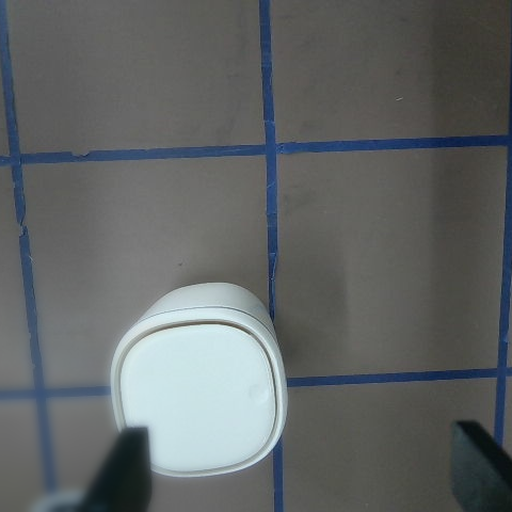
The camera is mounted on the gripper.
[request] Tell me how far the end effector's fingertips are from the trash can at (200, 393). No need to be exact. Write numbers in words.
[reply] Two hundred thirteen millimetres
